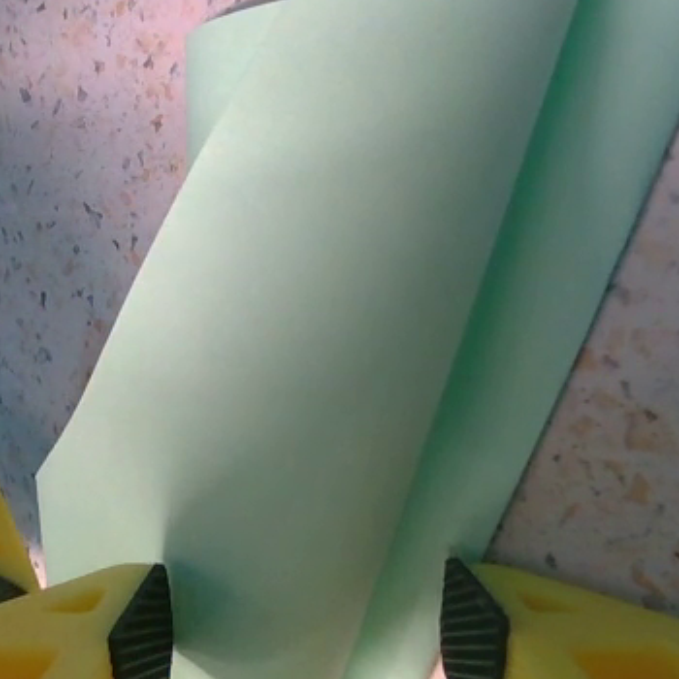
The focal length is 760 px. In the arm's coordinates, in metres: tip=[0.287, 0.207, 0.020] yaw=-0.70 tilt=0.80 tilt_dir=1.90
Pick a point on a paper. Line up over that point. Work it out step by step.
Paper: at (241, 447)
Spot straight below the gripper: (319, 597)
Gap right in the image ≈ -0.005 m
Gap up in the image ≈ 0.019 m
Image right, in the arm's axes = (cos(yaw), sin(yaw)) = (cos(-0.70), sin(-0.70)) = (0.765, -0.644)
Image up, in the arm's axes = (-sin(yaw), cos(yaw)) = (0.644, 0.765)
Move = gap right × image right + gap up × image up = -0.005 × (0.765, -0.644) + 0.019 × (0.644, 0.765) = (0.008, 0.018) m
Target = tip + move = (0.287, 0.207) + (0.008, 0.018) = (0.295, 0.225) m
Length of the move = √(0.008² + 0.018²) = 0.01970 m
Lined up to begin with (within 0.02 m)? 0.01970 < 0.02, so yes
